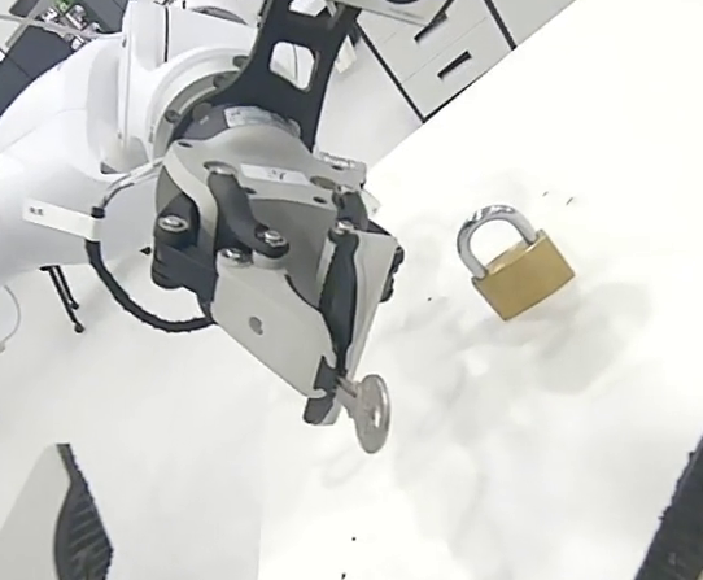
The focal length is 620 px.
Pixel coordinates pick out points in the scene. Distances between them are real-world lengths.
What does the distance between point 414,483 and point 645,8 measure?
361 mm

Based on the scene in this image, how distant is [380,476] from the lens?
33.3 centimetres

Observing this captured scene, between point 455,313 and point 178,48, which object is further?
point 455,313

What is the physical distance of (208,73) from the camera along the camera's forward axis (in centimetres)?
30.2

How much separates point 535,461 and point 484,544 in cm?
4.4

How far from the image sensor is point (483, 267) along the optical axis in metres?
0.336

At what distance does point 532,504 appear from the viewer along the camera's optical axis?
25.6cm

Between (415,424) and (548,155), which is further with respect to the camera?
(548,155)

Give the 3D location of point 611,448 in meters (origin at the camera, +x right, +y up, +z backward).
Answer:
(0.109, -0.063, -0.249)

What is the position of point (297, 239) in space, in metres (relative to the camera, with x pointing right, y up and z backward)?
(-0.018, 0.019, -0.232)

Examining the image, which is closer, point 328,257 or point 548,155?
point 328,257

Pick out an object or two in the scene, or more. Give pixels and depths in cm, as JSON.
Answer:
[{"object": "brass padlock", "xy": [516, 261], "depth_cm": 32.7}]

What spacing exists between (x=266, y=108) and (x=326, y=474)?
20.6 cm

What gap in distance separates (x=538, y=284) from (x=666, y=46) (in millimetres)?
189

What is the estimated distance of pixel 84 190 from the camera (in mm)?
358

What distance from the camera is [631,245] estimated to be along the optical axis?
319 millimetres

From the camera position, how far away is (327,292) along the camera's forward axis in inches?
8.42

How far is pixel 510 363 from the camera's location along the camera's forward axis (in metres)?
0.322
